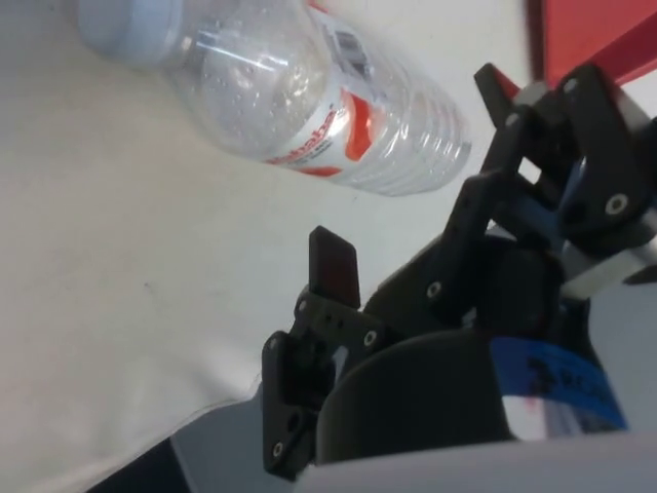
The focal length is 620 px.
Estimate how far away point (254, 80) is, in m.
0.224
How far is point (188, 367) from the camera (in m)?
0.598
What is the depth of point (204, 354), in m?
0.590
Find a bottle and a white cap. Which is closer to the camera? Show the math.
Bottle: pixel (293, 91), depth ~ 23.2 cm
White cap: pixel (138, 33), depth ~ 19.3 cm
Comparison: 19.3 < 23.2
Answer: white cap
